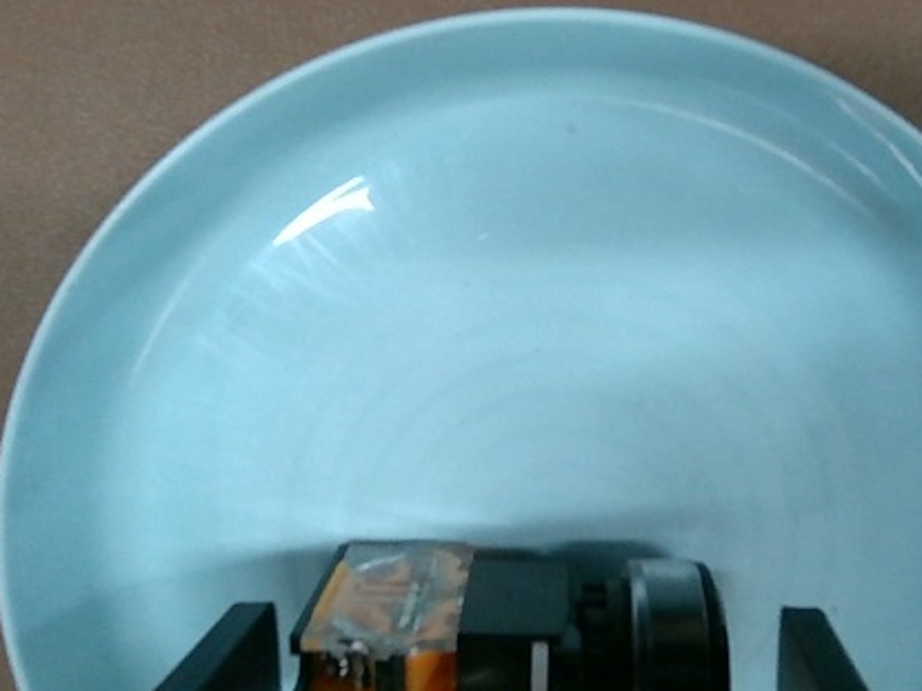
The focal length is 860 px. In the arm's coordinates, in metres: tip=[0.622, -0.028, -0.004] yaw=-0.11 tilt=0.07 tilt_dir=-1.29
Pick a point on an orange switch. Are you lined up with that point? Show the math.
Orange switch: at (509, 681)
Where the gripper would land: (528, 655)
Offset right in the image ≈ -0.001 m
Offset up in the image ≈ 0.014 m, ignoring height (the point only appears below the landing spot because of the viewpoint)
Image right, in the arm's axes = (cos(yaw), sin(yaw)) = (cos(-0.11), sin(-0.11)) = (0.994, -0.110)
Image up, in the arm's axes = (-sin(yaw), cos(yaw)) = (0.110, 0.994)
Move = offset right × image right + offset up × image up = -0.001 × (0.994, -0.110) + 0.014 × (0.110, 0.994) = (0.001, 0.014) m
New position = tip + move = (0.622, -0.028) + (0.001, 0.014) = (0.623, -0.014) m
Distance to move = √(0.001² + 0.014²) = 0.014 m
Lined up (within 0.02 m)? 0.014 < 0.02, so yes
